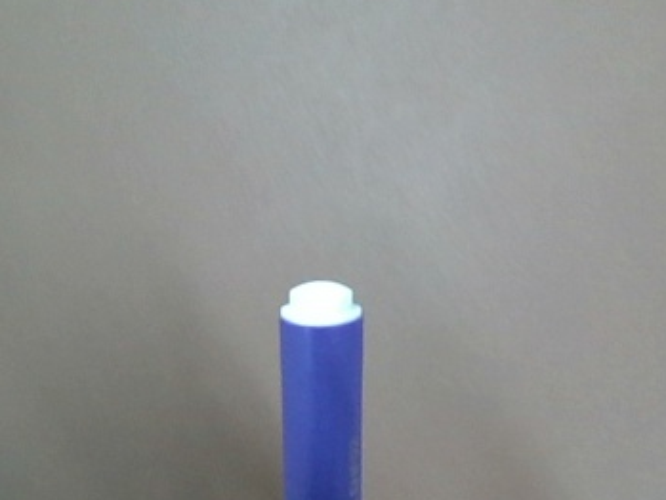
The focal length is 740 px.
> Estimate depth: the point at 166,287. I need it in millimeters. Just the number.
333
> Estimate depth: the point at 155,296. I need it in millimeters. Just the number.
333
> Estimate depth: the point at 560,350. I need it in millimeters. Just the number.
345
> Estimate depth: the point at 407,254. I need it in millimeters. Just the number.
339
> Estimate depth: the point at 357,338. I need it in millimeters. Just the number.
137
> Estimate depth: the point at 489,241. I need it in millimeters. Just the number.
342
